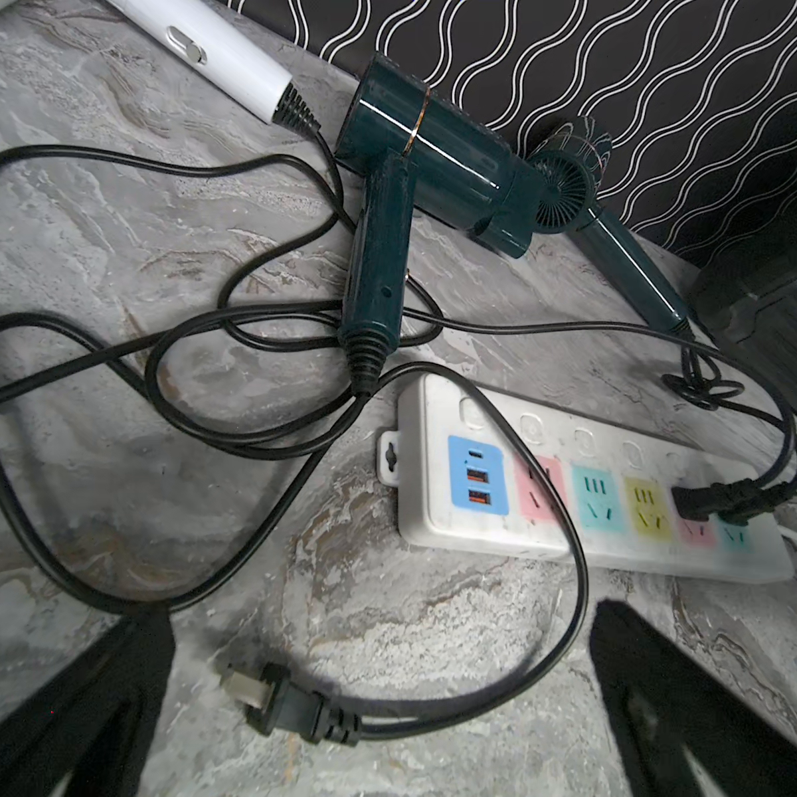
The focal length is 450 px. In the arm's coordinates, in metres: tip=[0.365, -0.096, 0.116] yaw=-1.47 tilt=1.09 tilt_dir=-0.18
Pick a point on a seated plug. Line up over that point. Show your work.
Seated plug: at (714, 499)
Going straight down, the gripper lands at: (259, 647)
Offset right in the image: about 0.263 m
Offset up in the image: about 0.076 m
Image right, in the arm's axes = (cos(yaw), sin(yaw)) = (cos(-1.47), sin(-1.47)) = (0.101, -0.995)
Image up, in the arm's axes = (-sin(yaw), cos(yaw)) = (0.995, 0.101)
Move = offset right * image right + offset up * image up = 0.263 * (0.101, -0.995) + 0.076 * (0.995, 0.101) = (0.102, -0.254) m
Target = tip + move = (0.365, -0.096) + (0.102, -0.254) = (0.467, -0.350) m
Length of the move = sqrt(0.102^2 + (-0.254)^2) = 0.274 m
Lined up to begin with (within 0.02 m)? 0.274 >= 0.02, so no
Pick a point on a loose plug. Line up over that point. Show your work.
Loose plug: at (282, 705)
Going straight down, the gripper lands at: (259, 647)
Offset right in the image: about 0.003 m
Offset up in the image: about -0.016 m
Image right, in the arm's axes = (cos(yaw), sin(yaw)) = (cos(-1.47), sin(-1.47)) = (0.101, -0.995)
Image up, in the arm's axes = (-sin(yaw), cos(yaw)) = (0.995, 0.101)
Move = offset right * image right + offset up * image up = 0.003 * (0.101, -0.995) + (-0.016) * (0.995, 0.101) = (-0.016, -0.005) m
Target = tip + move = (0.365, -0.096) + (-0.016, -0.005) = (0.349, -0.101) m
Length of the move = sqrt((-0.016)^2 + (-0.005)^2) = 0.017 m
Lined up to begin with (within 0.02 m)? 0.017 < 0.02, so yes
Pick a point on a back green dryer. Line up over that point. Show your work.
Back green dryer: at (628, 266)
Going straight down, the gripper lands at: (259, 647)
Offset right in the image: about 0.278 m
Offset up in the image: about 0.276 m
Image right, in the arm's axes = (cos(yaw), sin(yaw)) = (cos(-1.47), sin(-1.47)) = (0.101, -0.995)
Image up, in the arm's axes = (-sin(yaw), cos(yaw)) = (0.995, 0.101)
Move = offset right * image right + offset up * image up = 0.278 * (0.101, -0.995) + 0.276 * (0.995, 0.101) = (0.303, -0.249) m
Target = tip + move = (0.365, -0.096) + (0.303, -0.249) = (0.668, -0.345) m
Length of the move = sqrt(0.303^2 + (-0.249)^2) = 0.392 m
Lined up to begin with (within 0.02 m)? 0.392 >= 0.02, so no
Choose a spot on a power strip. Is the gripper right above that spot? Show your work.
Power strip: at (584, 483)
Going straight down, the gripper lands at: (259, 647)
Offset right in the image: about 0.167 m
Offset up in the image: about 0.077 m
Image right, in the arm's axes = (cos(yaw), sin(yaw)) = (cos(-1.47), sin(-1.47)) = (0.101, -0.995)
Image up, in the arm's axes = (-sin(yaw), cos(yaw)) = (0.995, 0.101)
Move = offset right * image right + offset up * image up = 0.167 * (0.101, -0.995) + 0.077 * (0.995, 0.101) = (0.093, -0.158) m
Target = tip + move = (0.365, -0.096) + (0.093, -0.158) = (0.458, -0.254) m
Length of the move = sqrt(0.093^2 + (-0.158)^2) = 0.183 m
Lined up (within 0.02 m)? 0.183 >= 0.02, so no
